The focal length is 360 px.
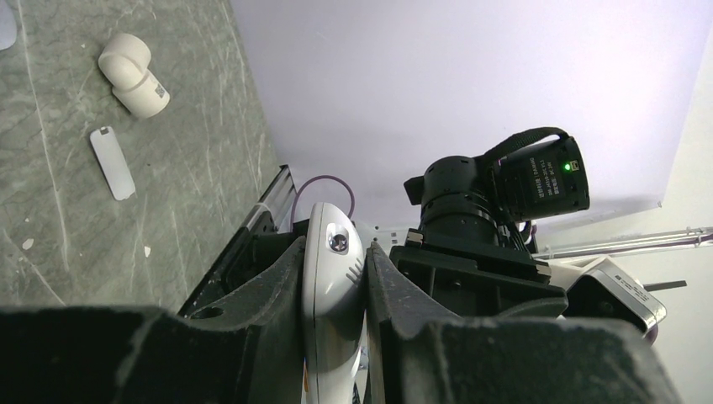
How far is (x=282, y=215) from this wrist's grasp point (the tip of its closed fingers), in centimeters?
57.8

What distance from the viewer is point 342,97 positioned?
0.71 meters

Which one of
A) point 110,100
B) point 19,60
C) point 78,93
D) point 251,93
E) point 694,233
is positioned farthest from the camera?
point 694,233

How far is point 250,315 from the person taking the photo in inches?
2.95

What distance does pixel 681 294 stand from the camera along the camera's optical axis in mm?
948

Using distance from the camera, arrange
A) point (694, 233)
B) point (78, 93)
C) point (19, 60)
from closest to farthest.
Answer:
point (19, 60), point (78, 93), point (694, 233)

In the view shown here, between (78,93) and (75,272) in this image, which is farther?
(78,93)

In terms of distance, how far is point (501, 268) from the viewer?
215 mm

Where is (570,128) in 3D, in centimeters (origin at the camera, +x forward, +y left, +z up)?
(75.6, -45.2, 15.9)

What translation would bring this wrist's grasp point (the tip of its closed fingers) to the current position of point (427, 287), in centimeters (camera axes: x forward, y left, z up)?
(5.4, -4.6, -2.9)

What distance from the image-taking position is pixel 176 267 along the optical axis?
374 millimetres

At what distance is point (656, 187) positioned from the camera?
2.745ft

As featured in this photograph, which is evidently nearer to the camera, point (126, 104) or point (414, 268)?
point (414, 268)

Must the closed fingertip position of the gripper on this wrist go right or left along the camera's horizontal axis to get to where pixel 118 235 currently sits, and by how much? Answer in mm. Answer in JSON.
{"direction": "left", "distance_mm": 195}

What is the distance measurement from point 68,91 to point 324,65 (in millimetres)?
476

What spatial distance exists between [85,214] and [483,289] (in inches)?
11.51

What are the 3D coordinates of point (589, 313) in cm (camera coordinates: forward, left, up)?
(22.2, -14.5, -6.7)

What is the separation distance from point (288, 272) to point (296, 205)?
2.337 ft

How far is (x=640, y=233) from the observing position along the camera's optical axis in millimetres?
898

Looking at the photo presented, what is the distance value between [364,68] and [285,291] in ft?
2.17

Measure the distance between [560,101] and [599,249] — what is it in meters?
0.36

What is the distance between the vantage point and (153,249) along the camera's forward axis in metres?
0.34

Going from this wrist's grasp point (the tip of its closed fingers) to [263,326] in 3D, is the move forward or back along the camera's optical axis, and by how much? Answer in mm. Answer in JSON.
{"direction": "back", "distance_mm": 84}

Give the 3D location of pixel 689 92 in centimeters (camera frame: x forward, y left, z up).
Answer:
(72.3, -67.2, 22.6)

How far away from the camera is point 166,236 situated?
36.5cm

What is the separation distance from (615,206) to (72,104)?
1.02 metres

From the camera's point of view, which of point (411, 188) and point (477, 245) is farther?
point (411, 188)
